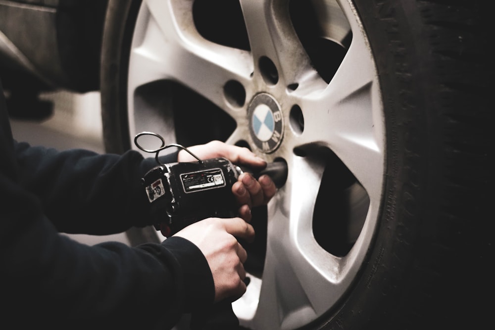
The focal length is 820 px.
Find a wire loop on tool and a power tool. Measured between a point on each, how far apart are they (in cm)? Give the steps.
Wire loop on tool: at (161, 146), depth ≈ 94.7 cm
Power tool: at (195, 188), depth ≈ 88.9 cm
Difference across the image ≈ 6.4 cm
Depth difference = 94.7 - 88.9 = 5.8 cm
Total distance = √(difference across the image² + depth difference²) = √(6.4² + 5.8²) = 8.6 cm
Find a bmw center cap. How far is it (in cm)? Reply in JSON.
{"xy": [265, 122], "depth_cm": 98.2}
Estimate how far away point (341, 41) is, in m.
0.956
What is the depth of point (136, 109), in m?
1.160
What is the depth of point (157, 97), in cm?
117.7
